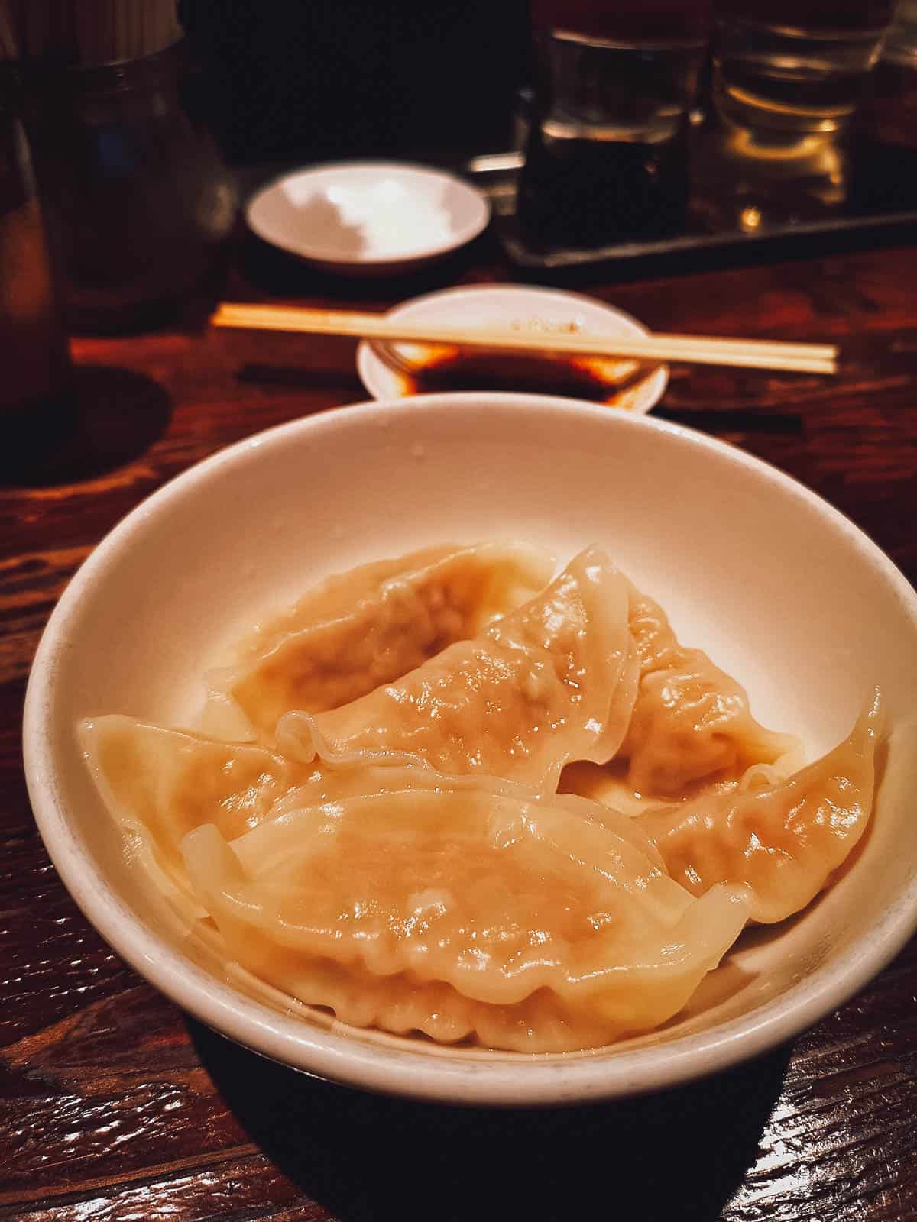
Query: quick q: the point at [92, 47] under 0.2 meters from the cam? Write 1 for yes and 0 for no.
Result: 0
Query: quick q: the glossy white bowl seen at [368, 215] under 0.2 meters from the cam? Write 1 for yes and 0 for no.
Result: 0
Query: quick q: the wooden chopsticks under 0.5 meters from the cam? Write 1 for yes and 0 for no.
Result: 1
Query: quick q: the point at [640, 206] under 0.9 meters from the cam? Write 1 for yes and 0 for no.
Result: 1
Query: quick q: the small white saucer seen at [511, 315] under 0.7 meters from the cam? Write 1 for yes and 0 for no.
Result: 1
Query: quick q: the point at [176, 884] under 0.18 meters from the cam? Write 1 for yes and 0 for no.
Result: 0
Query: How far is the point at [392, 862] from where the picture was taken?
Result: About 0.243 meters
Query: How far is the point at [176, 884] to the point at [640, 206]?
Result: About 0.319 meters
